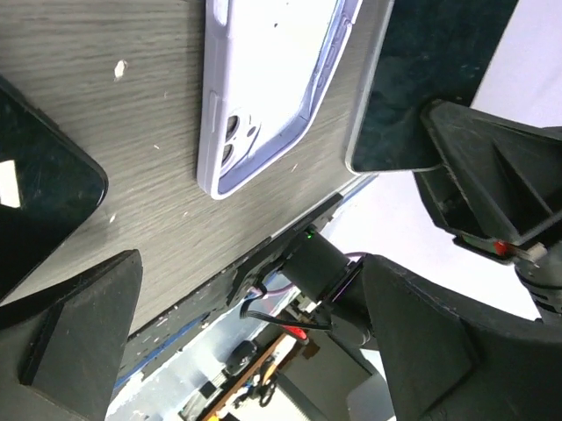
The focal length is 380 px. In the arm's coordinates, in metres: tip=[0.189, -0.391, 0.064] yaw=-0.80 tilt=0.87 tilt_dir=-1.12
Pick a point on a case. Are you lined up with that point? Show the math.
Case: pixel (277, 39)
Going straight down, the gripper lands at: (170, 191)
Gap right in the picture ≈ 0.060 m
Gap up in the picture ≈ 0.043 m
Picture right, in the arm's axes = (cos(yaw), sin(yaw)) = (cos(-0.80), sin(-0.80)) = (0.697, -0.717)
Picture up, in the arm's axes = (-sin(yaw), cos(yaw)) = (0.717, 0.697)
Move = gap right · picture right + gap up · picture up = 0.060 · (0.697, -0.717) + 0.043 · (0.717, 0.697) = (0.073, -0.013) m
New position = tip + move = (0.189, -0.391) + (0.073, -0.013) = (0.262, -0.404) m
Length of the move = √(0.073² + (-0.013)²) = 0.074 m
Lined up (within 0.02 m)? 0.074 ≥ 0.02, so no
